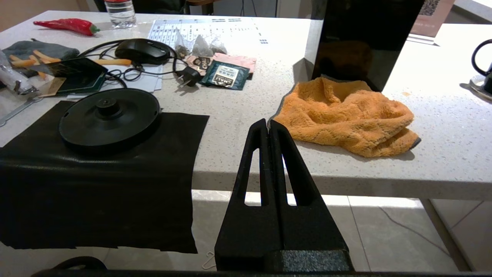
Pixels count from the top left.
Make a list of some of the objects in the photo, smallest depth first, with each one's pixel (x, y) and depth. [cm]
black mat: [52, 195], 31.9 cm
black round lid: [111, 117], 35.0 cm
orange cloth: [350, 116], 37.3 cm
green tea packet: [233, 77], 47.1 cm
pink tea packet: [201, 64], 49.7 cm
black computer mouse: [140, 50], 50.1 cm
red chili pepper: [81, 26], 61.7 cm

